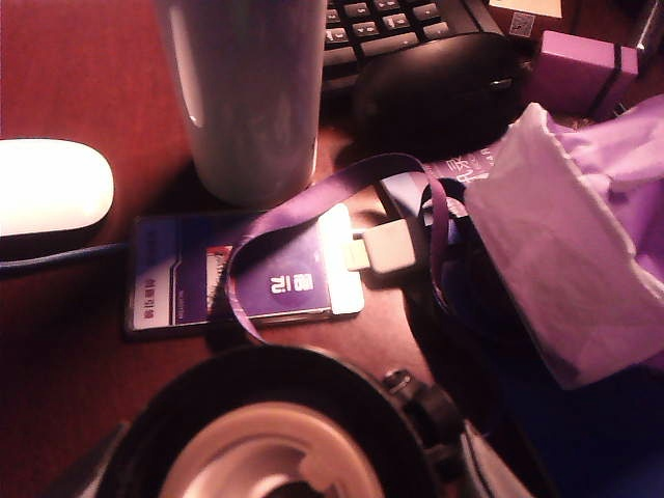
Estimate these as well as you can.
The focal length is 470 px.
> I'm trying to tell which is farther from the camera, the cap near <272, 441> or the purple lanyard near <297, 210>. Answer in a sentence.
Between the cap near <272, 441> and the purple lanyard near <297, 210>, the greater distance from the camera belongs to the purple lanyard.
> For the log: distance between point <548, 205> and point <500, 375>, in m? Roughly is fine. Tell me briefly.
Measured in 3D, the distance from point <548, 205> to point <500, 375> is 0.08m.
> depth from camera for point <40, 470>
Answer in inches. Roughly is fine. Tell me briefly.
Point <40, 470> sits 7in from the camera.
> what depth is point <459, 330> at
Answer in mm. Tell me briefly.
The distance from the camera to point <459, 330> is 214mm.
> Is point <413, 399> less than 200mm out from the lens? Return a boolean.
true
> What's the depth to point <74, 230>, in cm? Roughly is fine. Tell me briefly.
The range from the camera to point <74, 230> is 22cm.
